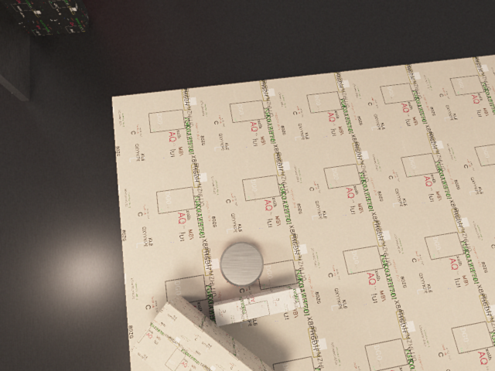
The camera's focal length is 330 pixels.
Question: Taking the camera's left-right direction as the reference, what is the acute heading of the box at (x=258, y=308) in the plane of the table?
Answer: approximately 11 deg

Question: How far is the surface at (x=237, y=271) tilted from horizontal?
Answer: approximately 0 deg

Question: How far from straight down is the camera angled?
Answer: approximately 15 deg

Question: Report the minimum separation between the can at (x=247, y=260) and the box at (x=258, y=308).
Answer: approximately 1.8cm

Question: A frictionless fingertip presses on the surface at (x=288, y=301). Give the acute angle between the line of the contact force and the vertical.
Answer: approximately 0 deg

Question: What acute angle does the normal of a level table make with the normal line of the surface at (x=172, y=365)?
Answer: approximately 0 deg

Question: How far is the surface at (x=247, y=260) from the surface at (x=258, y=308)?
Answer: approximately 9.1cm

